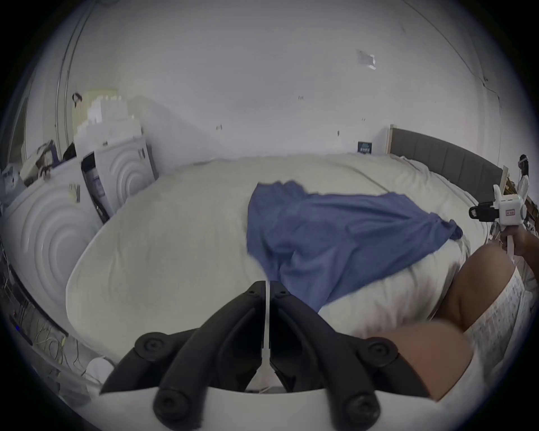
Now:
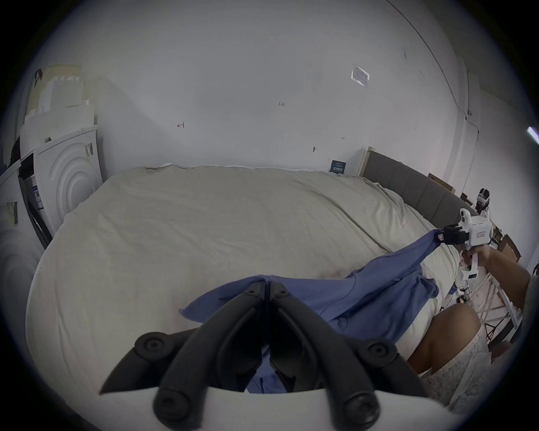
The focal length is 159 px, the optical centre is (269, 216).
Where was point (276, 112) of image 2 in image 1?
[297, 105]
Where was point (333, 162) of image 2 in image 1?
[359, 143]
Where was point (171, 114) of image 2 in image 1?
[209, 119]
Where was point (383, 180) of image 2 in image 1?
[408, 152]
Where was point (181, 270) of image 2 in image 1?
[229, 210]
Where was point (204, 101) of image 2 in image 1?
[234, 105]
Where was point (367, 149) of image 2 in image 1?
[390, 127]
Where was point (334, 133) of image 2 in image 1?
[354, 116]
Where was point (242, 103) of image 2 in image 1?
[267, 102]
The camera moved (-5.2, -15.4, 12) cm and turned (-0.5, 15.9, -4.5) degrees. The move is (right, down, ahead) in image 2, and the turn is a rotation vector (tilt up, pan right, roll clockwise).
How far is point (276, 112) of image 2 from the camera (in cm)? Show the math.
In image 1: (297, 105)
Lens distortion: too large to triangulate
Depth by eye ~ 92.5 cm
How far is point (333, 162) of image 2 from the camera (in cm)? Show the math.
In image 1: (359, 143)
Lens distortion: too large to triangulate
Depth by eye ~ 128.7 cm
